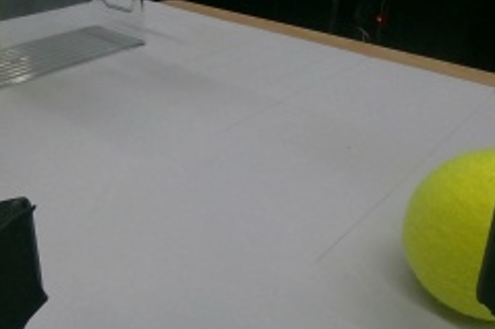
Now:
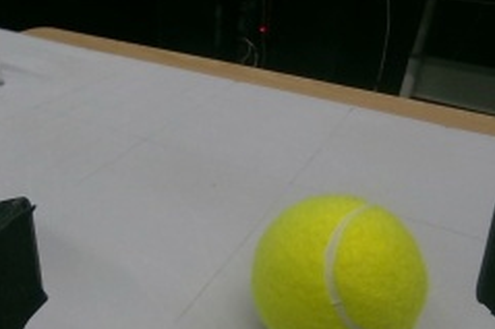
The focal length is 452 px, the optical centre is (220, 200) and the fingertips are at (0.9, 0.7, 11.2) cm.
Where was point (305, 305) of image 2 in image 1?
[471, 246]
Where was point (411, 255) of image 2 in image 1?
out of view
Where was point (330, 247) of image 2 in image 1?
out of view
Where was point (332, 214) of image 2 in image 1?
out of view
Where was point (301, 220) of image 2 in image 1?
[471, 166]
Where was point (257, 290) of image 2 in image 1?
[411, 234]
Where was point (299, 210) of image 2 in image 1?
[467, 158]
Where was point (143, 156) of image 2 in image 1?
[278, 116]
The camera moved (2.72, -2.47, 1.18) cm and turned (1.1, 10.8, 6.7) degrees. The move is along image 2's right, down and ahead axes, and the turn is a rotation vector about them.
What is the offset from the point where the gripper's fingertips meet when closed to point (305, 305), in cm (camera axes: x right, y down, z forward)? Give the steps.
In image 1: (471, 246)
Lens distortion: small
Corrected for the turn = (471, 246) rotated by (-1.1, -10.8, -6.7) degrees = (373, 228)
Disparity in y = 228 − 305 = -77 px
Pixels from centre = 228 − 200 = 28 px
Depth = (focal length × move down − pixels from centre × move ahead) / disparity = (452 × (-2.47) − 28 × 1.18) / (-77) = (-1116.44 − 33.04) / (-77) = -1149.48 / (-77) = 14.9 cm
Right of the camera = (x − centre x) × depth / focal length = (305 − 220) × 14.9 / 452 = 2.8 cm
Down from the camera = (y − centre y) × depth / focal length = (305 − 200) × 14.9 / 452 = 3.5 cm
Offset = (right, down, depth) − fingertips = (2.8, 3.5, 14.9) − (0.9, 0.7, 11.2) = (1.9, 2.8, 3.7) cm
If I closed now, would that point be between the fingertips? no
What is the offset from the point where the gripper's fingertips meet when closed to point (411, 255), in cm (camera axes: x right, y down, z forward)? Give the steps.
In image 1: out of view, so can't triangulate
Depth ≈ 15.6 cm
Right of the camera = (x − centre x) × depth / focal length = (411 − 220) × 15.6 / 452 = 6.6 cm
Down from the camera = (y − centre y) × depth / focal length = (255 − 200) × 15.6 / 452 = 1.9 cm
Offset = (right, down, depth) − fingertips = (6.6, 1.9, 15.6) − (0.9, 0.7, 11.2) = (5.7, 1.2, 4.4) cm
If I closed now, would that point be between the fingertips? no
